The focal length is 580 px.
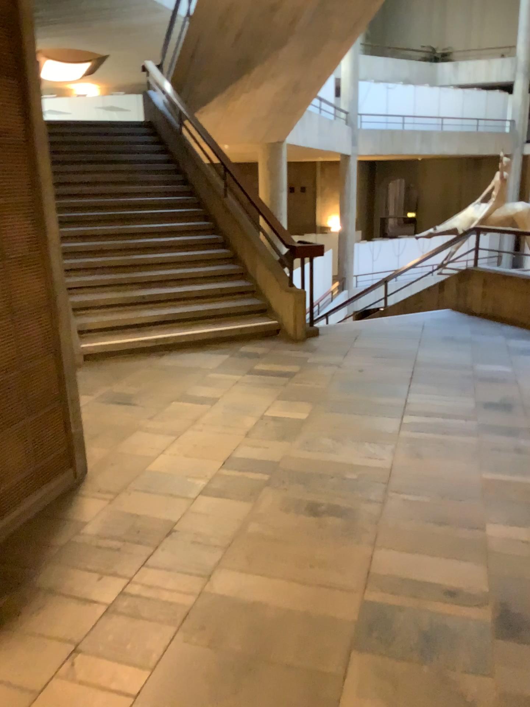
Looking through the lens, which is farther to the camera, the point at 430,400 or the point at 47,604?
the point at 430,400

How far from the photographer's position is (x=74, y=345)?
10.2 feet

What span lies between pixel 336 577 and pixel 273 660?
48 cm

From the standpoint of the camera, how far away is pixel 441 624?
2043mm

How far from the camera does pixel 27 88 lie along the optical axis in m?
2.59

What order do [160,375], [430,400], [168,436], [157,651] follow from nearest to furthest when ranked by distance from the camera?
1. [157,651]
2. [168,436]
3. [430,400]
4. [160,375]

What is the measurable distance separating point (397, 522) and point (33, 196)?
87.7 inches

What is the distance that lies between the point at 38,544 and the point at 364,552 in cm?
142

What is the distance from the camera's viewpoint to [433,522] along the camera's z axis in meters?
2.64

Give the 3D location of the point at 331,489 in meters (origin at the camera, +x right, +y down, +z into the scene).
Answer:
(0.34, 0.73, 2.97)

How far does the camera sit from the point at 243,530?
2637 mm

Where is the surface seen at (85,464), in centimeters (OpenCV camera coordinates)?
(-99, 66, 325)

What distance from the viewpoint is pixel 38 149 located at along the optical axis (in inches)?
104

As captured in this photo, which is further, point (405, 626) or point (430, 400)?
point (430, 400)

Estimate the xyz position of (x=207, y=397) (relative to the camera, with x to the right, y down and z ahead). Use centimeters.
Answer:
(-42, 38, 427)

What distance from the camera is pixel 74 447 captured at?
309 cm

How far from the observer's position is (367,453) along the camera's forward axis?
3.33m

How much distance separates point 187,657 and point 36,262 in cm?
183

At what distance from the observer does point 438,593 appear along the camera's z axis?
219cm

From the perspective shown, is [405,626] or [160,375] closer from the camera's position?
[405,626]

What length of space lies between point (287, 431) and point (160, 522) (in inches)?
45.8

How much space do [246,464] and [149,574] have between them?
101 centimetres

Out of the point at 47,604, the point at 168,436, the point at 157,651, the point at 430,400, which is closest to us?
the point at 157,651
